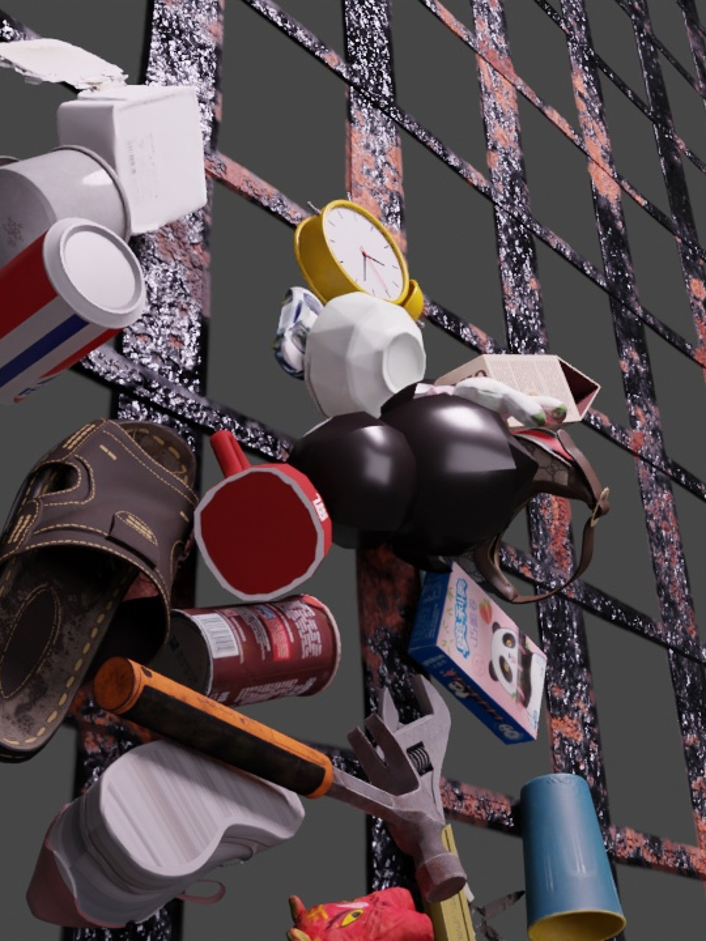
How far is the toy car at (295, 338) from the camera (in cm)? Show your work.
Opposite edges: (307, 288), (284, 371)
Real size across the line of sight ≈ 7.3 cm
Size in pixels = sqrt((307 - 284)^2 + (371 - 288)^2) = 86 px
Focal length ≈ 1200 px
Distance from the camera = focal length * real size / size in pixels = 1200 * 7.3 / 86 = 101.9 cm
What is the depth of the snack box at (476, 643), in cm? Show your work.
Opposite edges: (419, 595), (540, 712)
Real size across the line of sight ≈ 14.4 cm
Size in pixels = sqrt((540 - 419)^2 + (712 - 595)^2) = 168 px
Distance from the camera = focal length * real size / size in pixels = 1200 * 14.4 / 168 = 102.9 cm
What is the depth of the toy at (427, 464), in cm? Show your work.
Opposite edges: (336, 542), (514, 436)
Real size across the line of sight ≈ 16.1 cm
Size in pixels = sqrt((514 - 336)^2 + (542 - 436)^2) = 207 px
Distance from the camera = focal length * real size / size in pixels = 1200 * 16.1 / 207 = 93.3 cm
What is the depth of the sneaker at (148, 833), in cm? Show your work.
Opposite edges: (35, 917), (275, 784)
Real size across the line of sight ≈ 16.0 cm
Size in pixels = sqrt((275 - 35)^2 + (917 - 784)^2) = 274 px
Distance from the camera = focal length * real size / size in pixels = 1200 * 16.0 / 274 = 70.1 cm
